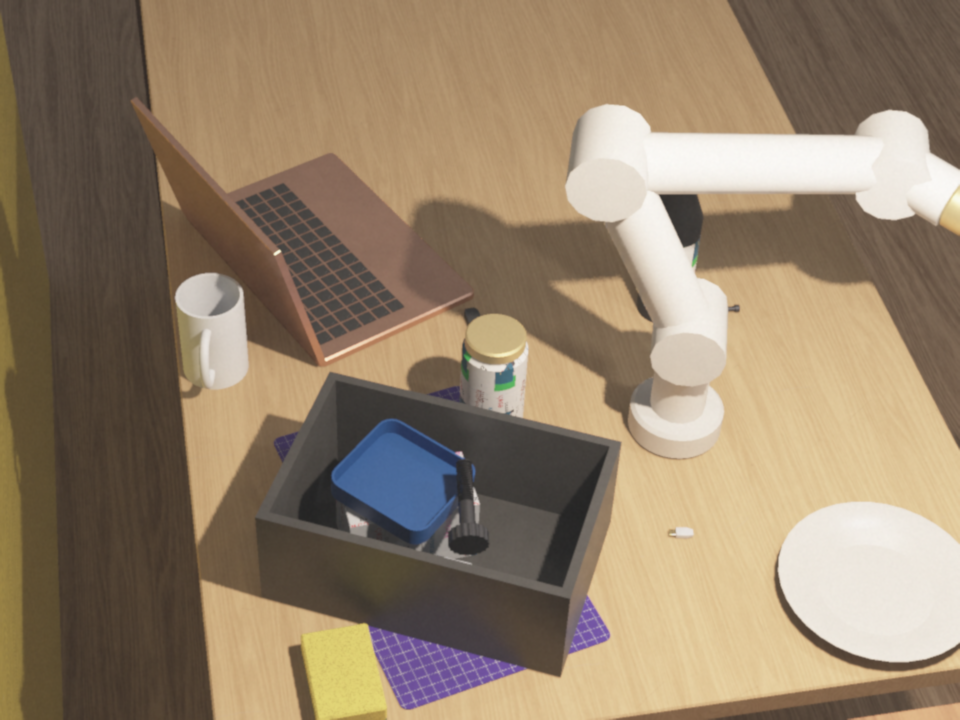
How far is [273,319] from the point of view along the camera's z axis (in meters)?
1.986

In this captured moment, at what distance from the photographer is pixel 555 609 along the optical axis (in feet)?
5.205

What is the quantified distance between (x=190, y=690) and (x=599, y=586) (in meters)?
1.021

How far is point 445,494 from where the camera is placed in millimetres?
1697

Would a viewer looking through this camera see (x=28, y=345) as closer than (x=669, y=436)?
No

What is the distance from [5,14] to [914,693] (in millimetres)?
2360

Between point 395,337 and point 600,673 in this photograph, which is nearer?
point 600,673

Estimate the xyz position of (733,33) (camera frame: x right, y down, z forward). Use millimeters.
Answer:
(348, -449, 2423)

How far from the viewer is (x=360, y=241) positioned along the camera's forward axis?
206.8cm

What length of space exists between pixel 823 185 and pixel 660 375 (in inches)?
9.77

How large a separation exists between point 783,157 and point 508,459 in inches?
15.72

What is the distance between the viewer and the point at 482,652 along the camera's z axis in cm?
166.3

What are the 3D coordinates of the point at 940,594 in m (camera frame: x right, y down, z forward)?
(0.453, 0.231, 1.735)

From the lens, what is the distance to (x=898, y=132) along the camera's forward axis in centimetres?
175.8

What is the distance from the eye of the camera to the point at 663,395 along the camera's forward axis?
1828mm

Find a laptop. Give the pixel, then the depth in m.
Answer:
(322, 246), 2.058 m

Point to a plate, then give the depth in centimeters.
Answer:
(874,580), 174.7 centimeters

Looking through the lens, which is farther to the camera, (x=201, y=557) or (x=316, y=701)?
(x=201, y=557)

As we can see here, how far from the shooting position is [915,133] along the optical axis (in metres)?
1.764
